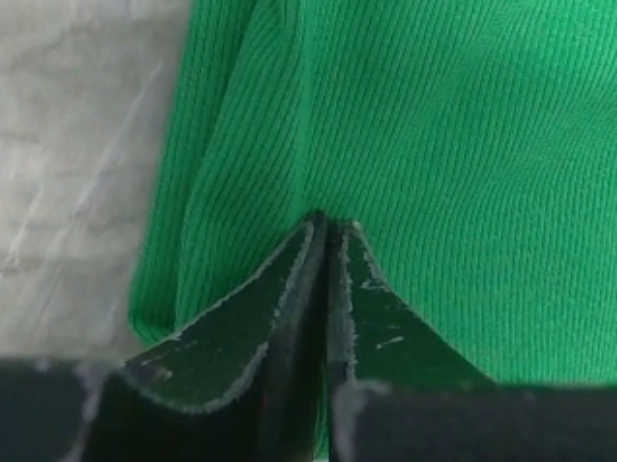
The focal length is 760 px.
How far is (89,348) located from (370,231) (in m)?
0.057

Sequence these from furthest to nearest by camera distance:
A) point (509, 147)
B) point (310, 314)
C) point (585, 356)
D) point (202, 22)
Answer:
point (585, 356) → point (509, 147) → point (202, 22) → point (310, 314)

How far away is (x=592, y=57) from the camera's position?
6.21 inches

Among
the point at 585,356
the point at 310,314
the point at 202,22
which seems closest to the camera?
the point at 310,314

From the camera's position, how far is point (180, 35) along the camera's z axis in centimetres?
13.2

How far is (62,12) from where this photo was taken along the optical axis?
122 mm

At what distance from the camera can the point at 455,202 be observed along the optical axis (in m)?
0.159

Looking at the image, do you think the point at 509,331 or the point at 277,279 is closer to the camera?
the point at 277,279

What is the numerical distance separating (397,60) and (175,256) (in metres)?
0.055

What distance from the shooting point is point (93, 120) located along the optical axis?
13.0 centimetres

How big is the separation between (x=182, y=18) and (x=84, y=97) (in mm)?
22

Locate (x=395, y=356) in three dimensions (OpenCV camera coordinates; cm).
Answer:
(1.0, 1.3, 8.3)

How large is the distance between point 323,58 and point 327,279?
0.143ft

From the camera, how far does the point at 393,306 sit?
101 millimetres

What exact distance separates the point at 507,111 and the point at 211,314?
8.7 cm

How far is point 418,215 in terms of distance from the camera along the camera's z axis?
0.515 feet

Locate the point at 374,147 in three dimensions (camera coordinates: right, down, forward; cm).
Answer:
(1.3, -1.6, 14.7)

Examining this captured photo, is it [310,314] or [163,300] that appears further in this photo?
[163,300]

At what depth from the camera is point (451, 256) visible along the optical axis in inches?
6.43

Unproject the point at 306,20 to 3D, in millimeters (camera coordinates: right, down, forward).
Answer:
(0, -37, 131)

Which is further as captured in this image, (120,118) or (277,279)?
(120,118)

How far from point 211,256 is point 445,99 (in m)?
0.055

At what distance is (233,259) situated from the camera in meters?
0.141
